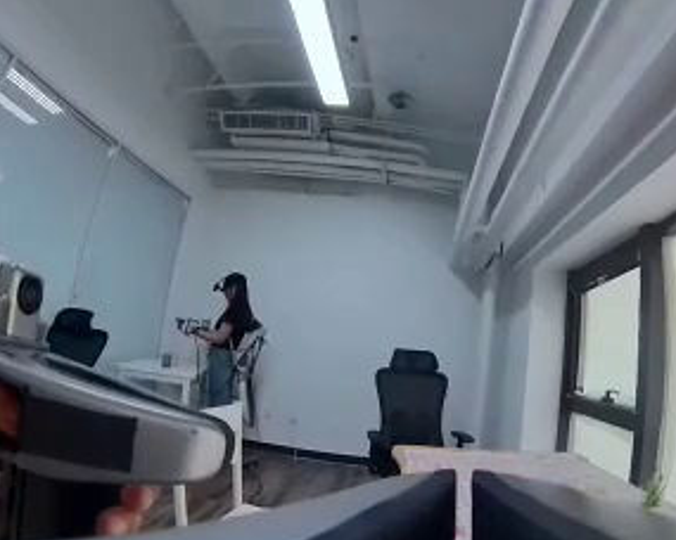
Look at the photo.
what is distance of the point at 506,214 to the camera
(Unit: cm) The depth is 196 centimetres.
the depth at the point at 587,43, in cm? Estimated at 78 centimetres.
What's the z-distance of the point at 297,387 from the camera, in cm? The depth is 344 centimetres.
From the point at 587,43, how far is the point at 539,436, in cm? approx 220 centimetres
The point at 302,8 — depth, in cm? 186 centimetres from the camera.
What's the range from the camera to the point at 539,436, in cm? 191 centimetres from the camera.
